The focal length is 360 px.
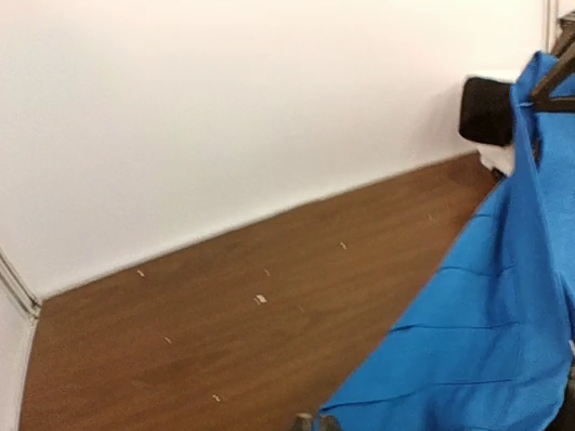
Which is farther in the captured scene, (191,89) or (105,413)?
(191,89)

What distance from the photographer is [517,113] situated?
220 millimetres

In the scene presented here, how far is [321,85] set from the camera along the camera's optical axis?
0.551 meters

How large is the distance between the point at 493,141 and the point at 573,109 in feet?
1.110

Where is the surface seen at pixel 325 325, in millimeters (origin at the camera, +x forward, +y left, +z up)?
(392, -42, -123)

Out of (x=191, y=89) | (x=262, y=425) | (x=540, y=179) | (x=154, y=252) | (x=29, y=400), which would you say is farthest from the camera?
(x=154, y=252)

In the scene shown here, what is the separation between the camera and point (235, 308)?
1.440 feet

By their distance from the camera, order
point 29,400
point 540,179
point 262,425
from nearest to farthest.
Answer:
point 540,179 < point 262,425 < point 29,400

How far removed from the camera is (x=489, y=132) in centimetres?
50.7

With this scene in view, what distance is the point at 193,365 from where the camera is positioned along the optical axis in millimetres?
374

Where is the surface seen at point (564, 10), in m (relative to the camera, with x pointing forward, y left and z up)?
(0.575, -0.618, 0.488)

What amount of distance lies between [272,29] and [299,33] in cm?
4.2

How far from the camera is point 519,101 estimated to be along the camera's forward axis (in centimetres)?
22.0

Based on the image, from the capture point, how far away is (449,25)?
21.95 inches

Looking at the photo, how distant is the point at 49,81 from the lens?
0.418 meters

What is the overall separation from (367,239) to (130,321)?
0.348 meters

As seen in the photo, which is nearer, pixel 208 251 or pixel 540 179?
pixel 540 179

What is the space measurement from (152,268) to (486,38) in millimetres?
742

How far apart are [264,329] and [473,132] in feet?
1.461

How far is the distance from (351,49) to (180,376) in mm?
521

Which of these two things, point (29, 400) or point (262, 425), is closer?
point (262, 425)

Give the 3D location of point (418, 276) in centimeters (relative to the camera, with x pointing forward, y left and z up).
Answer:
(42.5, -16.2, -7.5)

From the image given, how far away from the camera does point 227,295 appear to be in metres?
0.459
